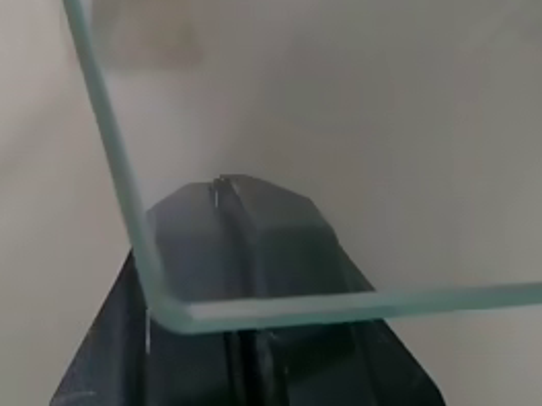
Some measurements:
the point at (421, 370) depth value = 3 inches
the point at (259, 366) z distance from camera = 3 inches
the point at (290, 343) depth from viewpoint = 3 inches
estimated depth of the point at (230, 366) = 3 inches
